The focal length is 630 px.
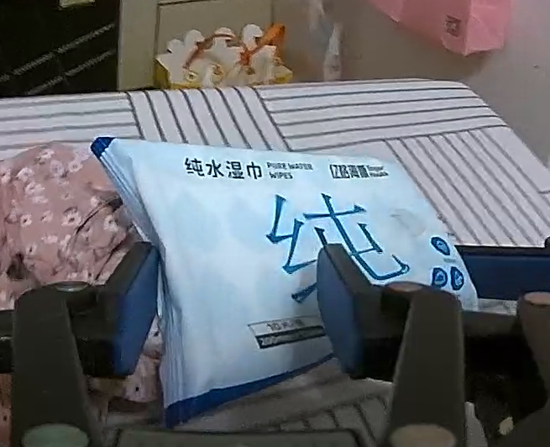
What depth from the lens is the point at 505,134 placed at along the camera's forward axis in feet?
1.200

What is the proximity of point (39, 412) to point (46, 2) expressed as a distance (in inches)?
30.69

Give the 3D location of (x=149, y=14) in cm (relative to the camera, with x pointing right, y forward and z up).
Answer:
(-23.0, 109.1, 38.1)

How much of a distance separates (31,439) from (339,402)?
169 millimetres

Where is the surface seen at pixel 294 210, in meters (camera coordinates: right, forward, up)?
(0.006, 0.188, 0.004)

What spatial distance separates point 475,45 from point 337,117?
546mm

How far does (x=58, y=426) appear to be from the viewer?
0.066 meters

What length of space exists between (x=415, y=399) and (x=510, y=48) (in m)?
0.846

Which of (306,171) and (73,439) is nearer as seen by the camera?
(73,439)

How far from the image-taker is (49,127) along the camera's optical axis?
0.958 ft

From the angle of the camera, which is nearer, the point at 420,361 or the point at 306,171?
the point at 420,361

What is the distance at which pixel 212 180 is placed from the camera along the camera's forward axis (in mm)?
178

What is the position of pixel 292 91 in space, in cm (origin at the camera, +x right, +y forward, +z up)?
(1.0, 35.5, 7.6)

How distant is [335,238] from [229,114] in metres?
0.159

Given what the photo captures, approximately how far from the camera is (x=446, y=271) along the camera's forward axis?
0.195 metres

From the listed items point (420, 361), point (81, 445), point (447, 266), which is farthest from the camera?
point (447, 266)

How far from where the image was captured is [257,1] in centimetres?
118.5

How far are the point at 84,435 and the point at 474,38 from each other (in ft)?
2.729

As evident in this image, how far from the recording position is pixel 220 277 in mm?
160

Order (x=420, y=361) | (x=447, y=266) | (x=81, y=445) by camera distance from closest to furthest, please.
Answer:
(x=81, y=445) < (x=420, y=361) < (x=447, y=266)

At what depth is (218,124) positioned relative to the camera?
12.60 inches

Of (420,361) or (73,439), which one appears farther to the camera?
(420,361)

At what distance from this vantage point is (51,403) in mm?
70
